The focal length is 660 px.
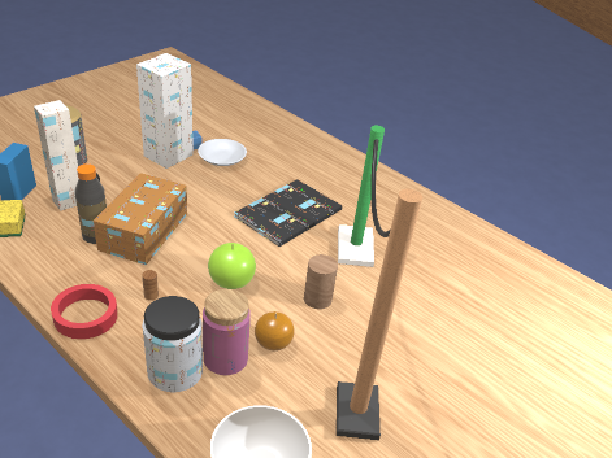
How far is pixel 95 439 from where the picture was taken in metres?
1.550

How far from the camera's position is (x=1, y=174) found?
117.7 cm

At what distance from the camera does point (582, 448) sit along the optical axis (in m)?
0.907

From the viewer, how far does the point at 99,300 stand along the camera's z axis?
103.9 cm

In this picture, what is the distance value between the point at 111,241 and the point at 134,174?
0.257m

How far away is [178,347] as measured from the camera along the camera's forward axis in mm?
850

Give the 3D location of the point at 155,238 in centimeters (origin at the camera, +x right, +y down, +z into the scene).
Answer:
(-26.0, 1.6, 112.7)

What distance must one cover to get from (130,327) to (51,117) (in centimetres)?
38.8

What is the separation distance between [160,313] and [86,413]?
89.7 centimetres

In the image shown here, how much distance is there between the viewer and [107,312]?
0.990 metres

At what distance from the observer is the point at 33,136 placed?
1408 mm

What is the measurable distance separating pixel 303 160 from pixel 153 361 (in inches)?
26.68

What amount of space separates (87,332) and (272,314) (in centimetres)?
27.9

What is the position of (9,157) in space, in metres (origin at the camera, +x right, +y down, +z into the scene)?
(-0.533, -0.128, 1.178)

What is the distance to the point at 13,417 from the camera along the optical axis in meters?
1.575

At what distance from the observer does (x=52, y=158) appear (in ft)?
3.769

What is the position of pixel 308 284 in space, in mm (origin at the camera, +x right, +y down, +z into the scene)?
(4, 90, 1056)

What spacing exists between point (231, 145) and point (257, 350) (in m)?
0.577
